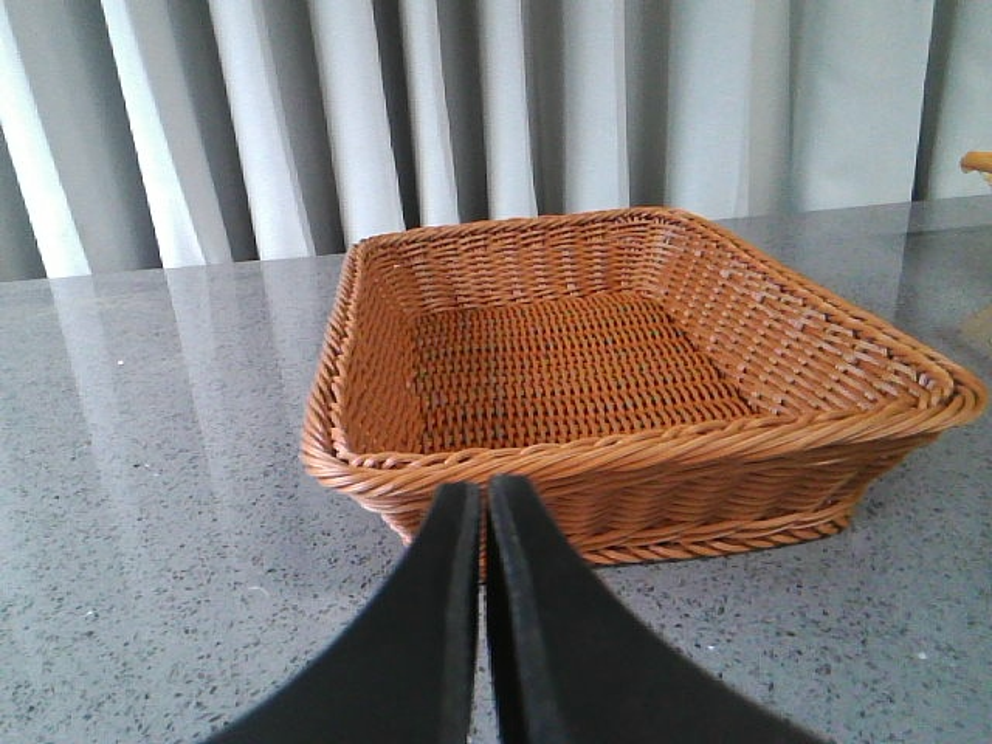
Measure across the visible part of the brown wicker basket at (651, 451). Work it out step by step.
True span: about 24.2 cm
Edges: (307, 407), (953, 362)
Apparent span = sqrt((953 - 307)^2 + (407 - 362)^2) = 648 px
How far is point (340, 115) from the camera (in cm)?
71.2
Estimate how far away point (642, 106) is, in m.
0.742
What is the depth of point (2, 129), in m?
0.689
